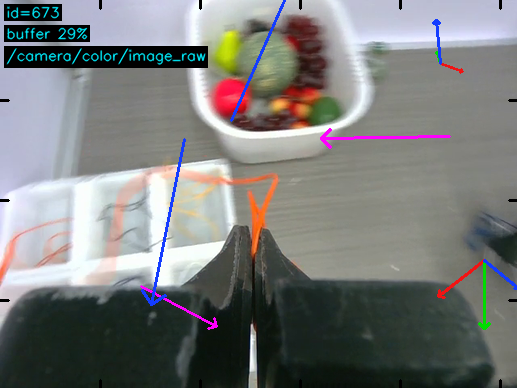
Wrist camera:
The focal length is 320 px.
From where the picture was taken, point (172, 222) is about 0.556 m away.
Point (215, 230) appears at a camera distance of 0.572 m.
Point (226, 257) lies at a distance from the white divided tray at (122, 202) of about 0.538 m.
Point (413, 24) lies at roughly 0.735 m from the camera.
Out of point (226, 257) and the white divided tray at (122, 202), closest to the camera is point (226, 257).
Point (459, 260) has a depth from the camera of 0.566 m.
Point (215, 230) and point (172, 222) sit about 0.078 m from each other.
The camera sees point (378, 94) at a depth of 0.702 m.
